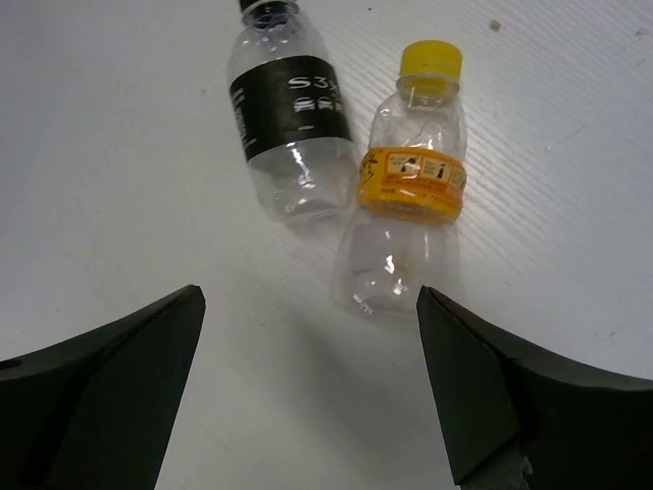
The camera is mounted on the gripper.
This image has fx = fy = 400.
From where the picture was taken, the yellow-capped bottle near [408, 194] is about 7.5 inches away.
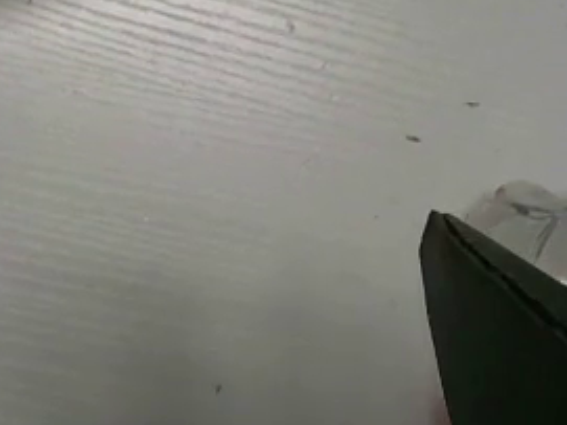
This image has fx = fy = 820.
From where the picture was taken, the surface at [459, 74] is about 10.2 inches away.
